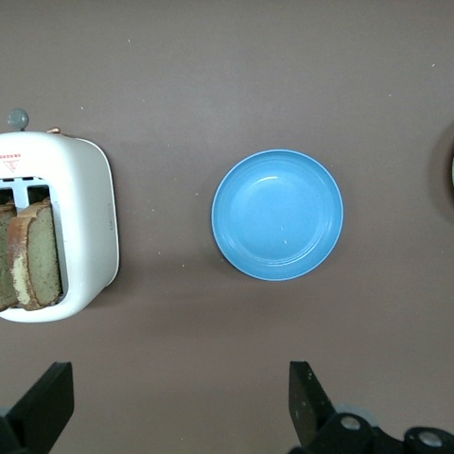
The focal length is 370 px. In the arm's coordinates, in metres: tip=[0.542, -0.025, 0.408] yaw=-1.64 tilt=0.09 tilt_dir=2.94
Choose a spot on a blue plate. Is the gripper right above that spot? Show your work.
Blue plate: pixel (276, 215)
Where the gripper would land: (202, 223)
Offset right in the image ≈ 0.114 m
Offset up in the image ≈ 0.012 m
Image right, in the arm's axes = (cos(yaw), sin(yaw)) = (cos(-1.64), sin(-1.64)) = (-0.069, -0.998)
Image up, in the arm's axes = (-sin(yaw), cos(yaw)) = (0.998, -0.069)
Move = offset right × image right + offset up × image up = 0.114 × (-0.069, -0.998) + 0.012 × (0.998, -0.069) = (0.004, -0.115) m
Goal = tip + move = (0.542, -0.025) + (0.004, -0.115) = (0.546, -0.140) m
Distance to move = √(0.004² + (-0.115)²) = 0.115 m
Lined up (within 0.02 m)? 0.115 ≥ 0.02, so no
